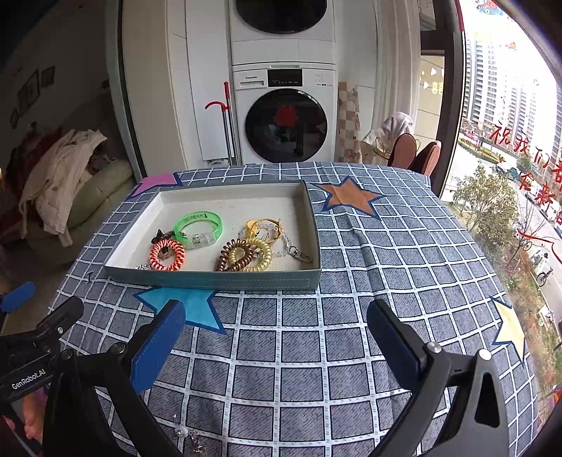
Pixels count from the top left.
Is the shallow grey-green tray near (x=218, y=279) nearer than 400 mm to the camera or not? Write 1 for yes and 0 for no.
1
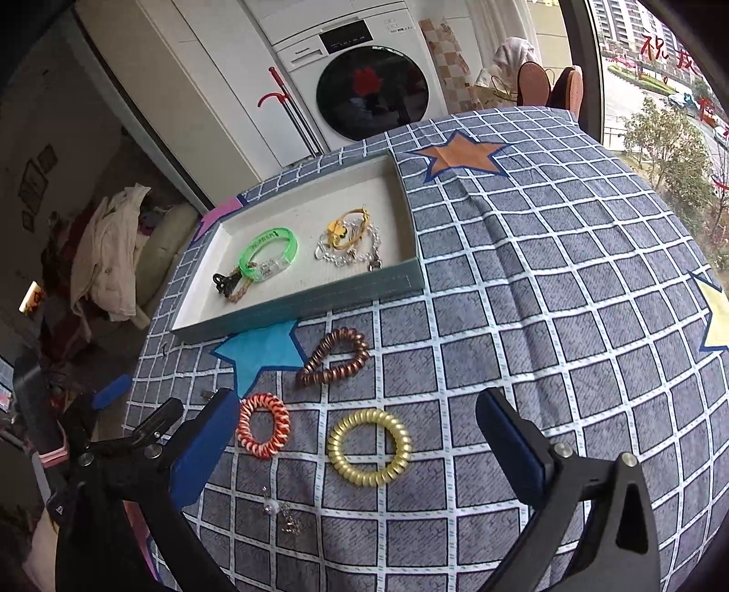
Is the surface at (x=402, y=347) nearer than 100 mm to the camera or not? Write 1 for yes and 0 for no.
0
